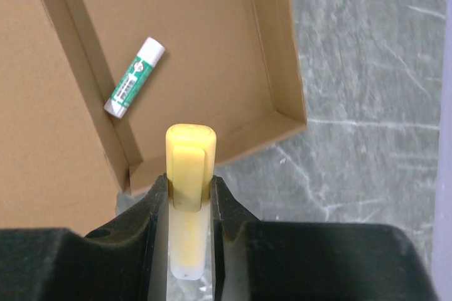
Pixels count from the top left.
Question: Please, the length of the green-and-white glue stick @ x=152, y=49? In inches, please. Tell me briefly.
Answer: I'd say 3.2 inches.

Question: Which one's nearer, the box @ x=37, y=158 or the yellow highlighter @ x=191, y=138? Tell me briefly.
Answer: The closer one is the yellow highlighter.

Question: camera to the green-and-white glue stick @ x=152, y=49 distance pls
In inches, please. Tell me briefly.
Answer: About 9.9 inches from the camera.

